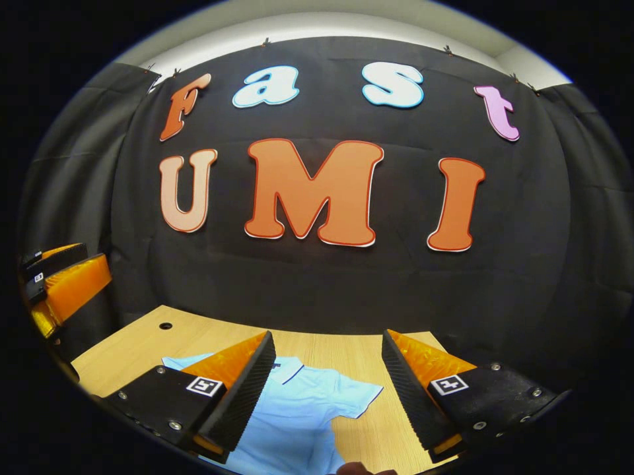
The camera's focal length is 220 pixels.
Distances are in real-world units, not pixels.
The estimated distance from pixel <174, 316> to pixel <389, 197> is 871 millimetres.
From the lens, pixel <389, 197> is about 522 millimetres away.
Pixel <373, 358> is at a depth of 499 millimetres.
